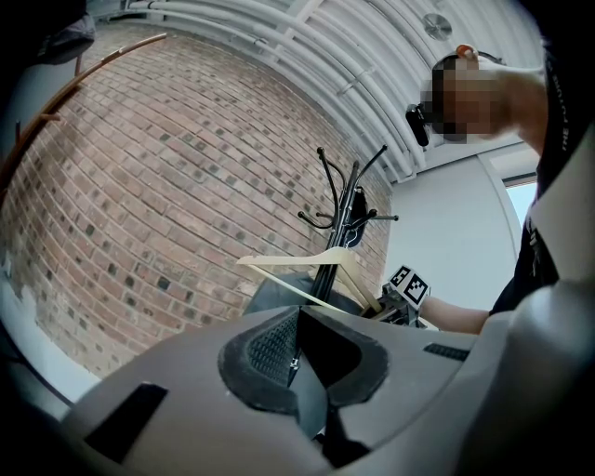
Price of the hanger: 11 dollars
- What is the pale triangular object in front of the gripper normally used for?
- It is normally used for hanging up clothes.
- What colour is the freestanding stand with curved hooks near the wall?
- Black
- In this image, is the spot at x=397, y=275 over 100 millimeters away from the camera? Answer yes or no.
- Yes.
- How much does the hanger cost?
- The hanger costs 11 dollars.
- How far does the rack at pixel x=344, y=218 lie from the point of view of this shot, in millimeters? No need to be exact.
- 427 millimeters.
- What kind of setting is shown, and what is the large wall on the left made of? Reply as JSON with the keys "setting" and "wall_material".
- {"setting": "indoors", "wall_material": "brick"}
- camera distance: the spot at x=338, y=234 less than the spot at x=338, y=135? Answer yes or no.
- Yes.
